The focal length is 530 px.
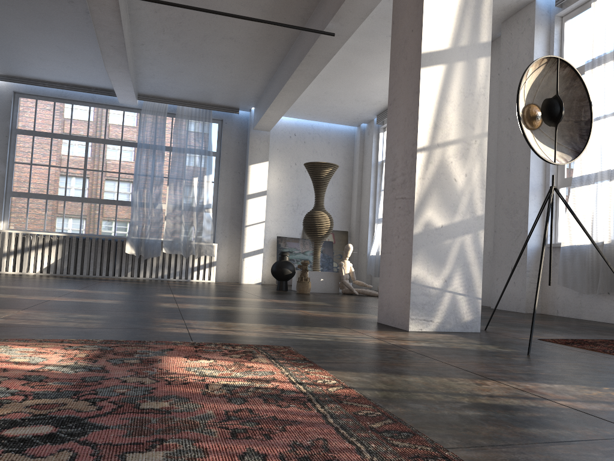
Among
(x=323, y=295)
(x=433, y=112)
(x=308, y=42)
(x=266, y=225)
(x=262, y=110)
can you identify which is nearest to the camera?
(x=433, y=112)

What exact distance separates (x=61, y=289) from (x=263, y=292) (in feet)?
9.50

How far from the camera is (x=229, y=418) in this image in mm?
1357

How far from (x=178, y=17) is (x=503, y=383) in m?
7.44

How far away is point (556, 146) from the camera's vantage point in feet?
11.6

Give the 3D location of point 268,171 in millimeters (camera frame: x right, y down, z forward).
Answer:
(-1453, -1673, 12572)

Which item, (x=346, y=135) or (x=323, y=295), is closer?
(x=323, y=295)

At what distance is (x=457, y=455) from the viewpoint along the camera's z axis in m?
1.19

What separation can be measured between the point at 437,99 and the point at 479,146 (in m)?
0.48

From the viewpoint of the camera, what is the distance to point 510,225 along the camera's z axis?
22.7 feet

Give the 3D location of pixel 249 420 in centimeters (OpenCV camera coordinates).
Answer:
(-20, 45, 135)

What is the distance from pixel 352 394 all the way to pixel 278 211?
36.2 feet

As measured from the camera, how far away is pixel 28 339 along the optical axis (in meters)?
2.34

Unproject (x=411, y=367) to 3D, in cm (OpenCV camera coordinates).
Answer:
(36, 54, 230)

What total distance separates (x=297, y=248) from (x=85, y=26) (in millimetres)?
6350

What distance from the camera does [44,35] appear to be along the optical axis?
341 inches

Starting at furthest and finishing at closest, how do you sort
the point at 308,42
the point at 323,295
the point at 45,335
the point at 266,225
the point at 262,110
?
the point at 266,225, the point at 262,110, the point at 323,295, the point at 308,42, the point at 45,335

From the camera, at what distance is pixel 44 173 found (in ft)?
36.4

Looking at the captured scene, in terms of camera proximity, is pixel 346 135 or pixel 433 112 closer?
pixel 433 112

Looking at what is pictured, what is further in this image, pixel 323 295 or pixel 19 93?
pixel 19 93

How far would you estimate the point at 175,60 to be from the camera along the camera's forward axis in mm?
9422

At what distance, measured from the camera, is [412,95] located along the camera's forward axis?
3.96 metres

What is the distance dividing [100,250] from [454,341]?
9.57 meters
